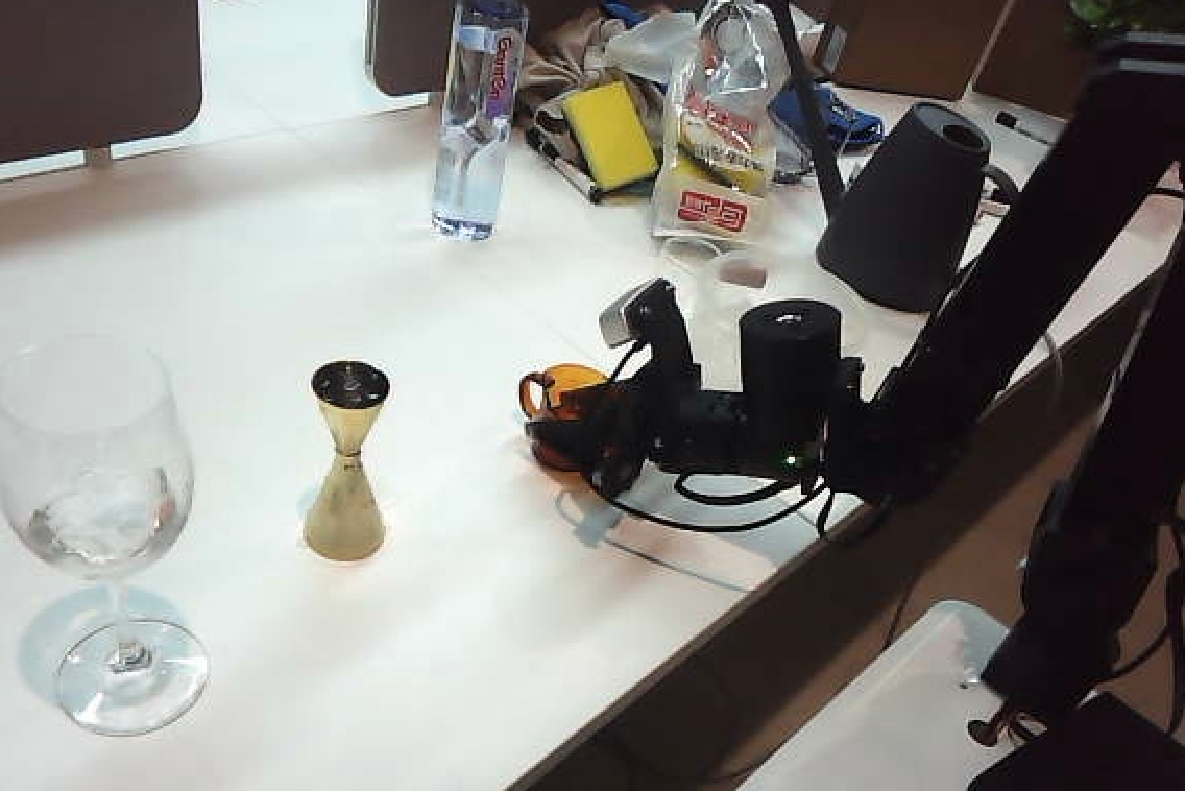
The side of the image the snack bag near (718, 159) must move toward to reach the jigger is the left.
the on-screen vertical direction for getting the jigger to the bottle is up
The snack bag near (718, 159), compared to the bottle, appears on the right side in the image.
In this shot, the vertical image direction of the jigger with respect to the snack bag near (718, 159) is down.
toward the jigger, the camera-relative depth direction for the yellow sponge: closer
